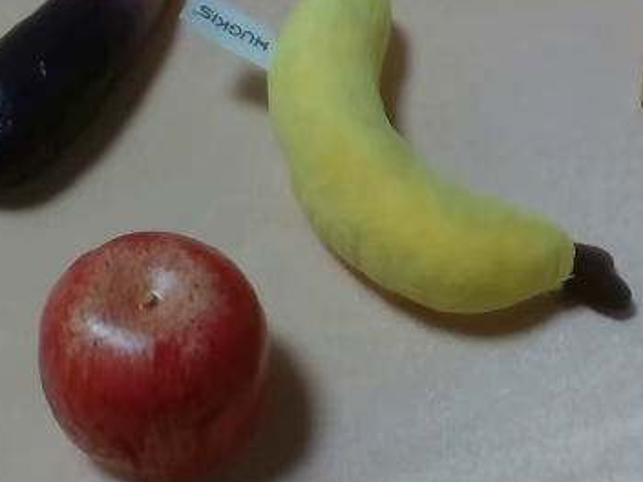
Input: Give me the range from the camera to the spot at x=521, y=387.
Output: Roughly 39.9 cm from the viewpoint.
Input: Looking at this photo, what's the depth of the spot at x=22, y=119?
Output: It's 42.4 cm away.
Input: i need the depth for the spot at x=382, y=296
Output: Its depth is about 42.0 cm.
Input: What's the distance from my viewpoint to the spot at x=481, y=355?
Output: Looks like 40.7 cm.
